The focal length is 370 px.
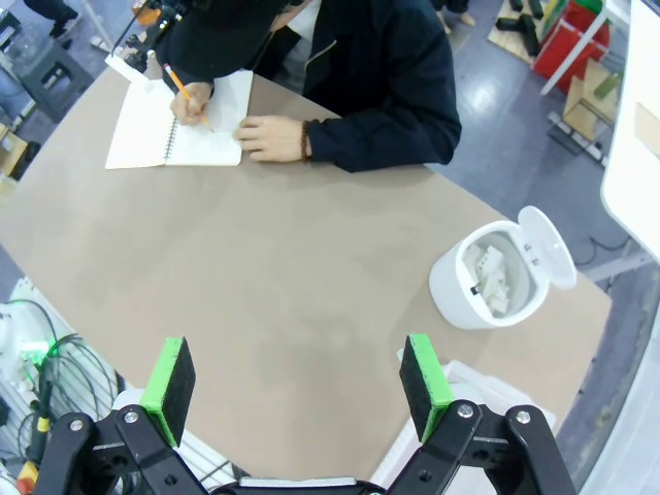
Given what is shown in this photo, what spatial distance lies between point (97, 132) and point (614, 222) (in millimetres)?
2187

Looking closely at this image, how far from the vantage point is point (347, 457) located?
53.0cm

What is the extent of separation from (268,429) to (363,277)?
0.929ft

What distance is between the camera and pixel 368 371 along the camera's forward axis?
55.9 cm

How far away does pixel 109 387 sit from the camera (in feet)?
2.232

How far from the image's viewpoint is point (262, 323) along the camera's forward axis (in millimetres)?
574

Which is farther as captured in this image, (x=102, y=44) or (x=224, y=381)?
(x=102, y=44)

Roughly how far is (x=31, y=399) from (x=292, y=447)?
2.114 ft

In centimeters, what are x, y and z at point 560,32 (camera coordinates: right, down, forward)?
(117.6, -114.9, 141.6)

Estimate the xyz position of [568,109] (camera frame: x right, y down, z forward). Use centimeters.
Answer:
(118.2, -73.0, 150.2)

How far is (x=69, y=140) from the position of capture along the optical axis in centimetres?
64.5

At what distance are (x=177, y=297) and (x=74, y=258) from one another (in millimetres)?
238

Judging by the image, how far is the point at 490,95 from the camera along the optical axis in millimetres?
1716

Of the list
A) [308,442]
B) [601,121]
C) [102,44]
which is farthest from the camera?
[102,44]

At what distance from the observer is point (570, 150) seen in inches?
65.22

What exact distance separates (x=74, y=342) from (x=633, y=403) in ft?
6.969

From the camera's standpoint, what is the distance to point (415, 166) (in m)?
0.635

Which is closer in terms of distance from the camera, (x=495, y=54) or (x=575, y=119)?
(x=575, y=119)

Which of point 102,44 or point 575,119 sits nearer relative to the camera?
point 575,119

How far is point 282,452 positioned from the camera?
0.530 meters

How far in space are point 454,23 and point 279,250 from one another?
200.7 centimetres

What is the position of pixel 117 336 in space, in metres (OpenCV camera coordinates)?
(-0.367, 0.137, 0.564)

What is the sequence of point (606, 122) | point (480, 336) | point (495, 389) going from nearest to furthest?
1. point (495, 389)
2. point (480, 336)
3. point (606, 122)
